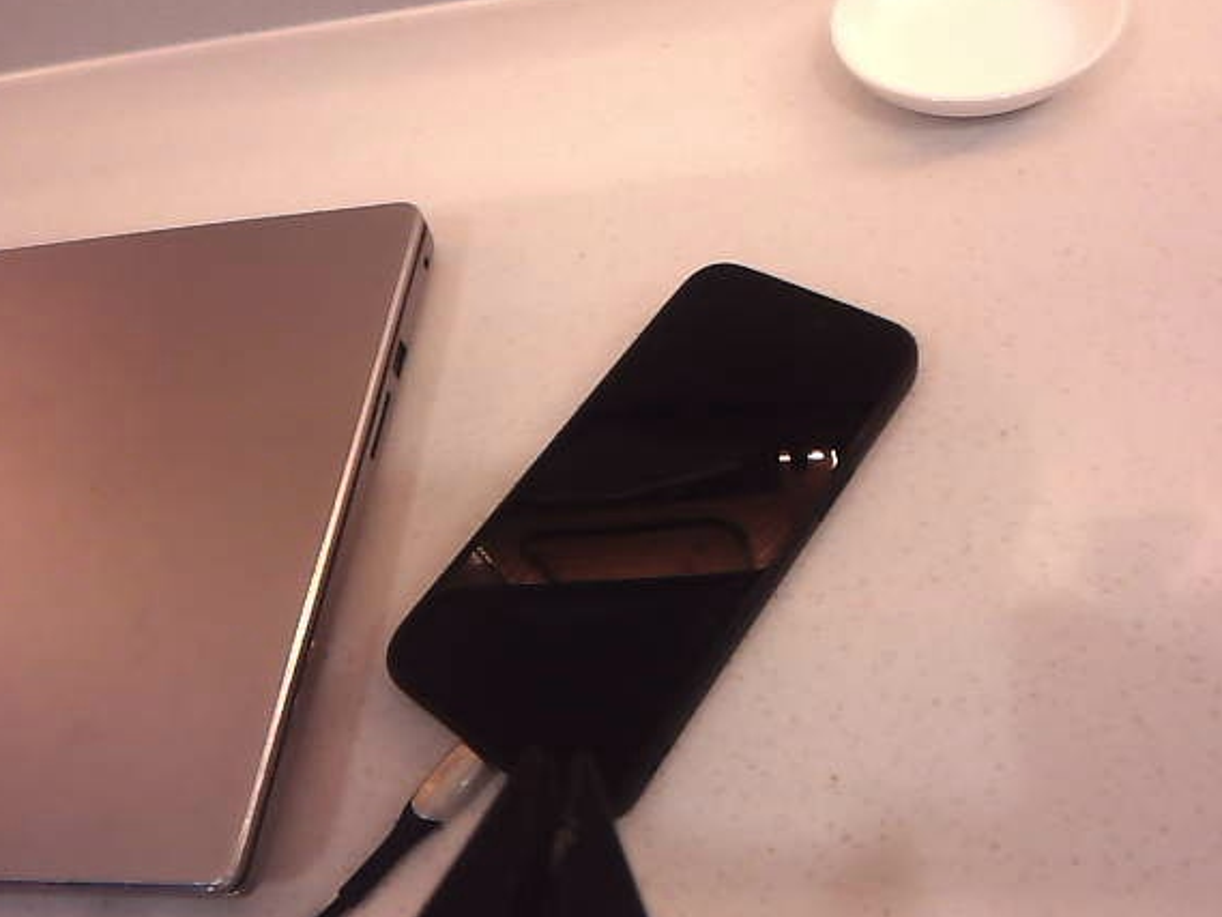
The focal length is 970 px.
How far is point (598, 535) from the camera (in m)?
0.267
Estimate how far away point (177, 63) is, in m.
0.485
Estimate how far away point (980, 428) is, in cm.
27.6
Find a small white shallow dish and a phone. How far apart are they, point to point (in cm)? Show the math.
Small white shallow dish: pixel (967, 22), depth ≈ 37.3 cm
Phone: pixel (589, 613), depth ≈ 25.5 cm
Difference in the image plane ≈ 24.3 cm
Depth difference = 37.3 − 25.5 = 11.8 cm
Total distance = √(difference in the image plane² + depth difference²) = √(24.3² + 11.8²) = 27.0 cm
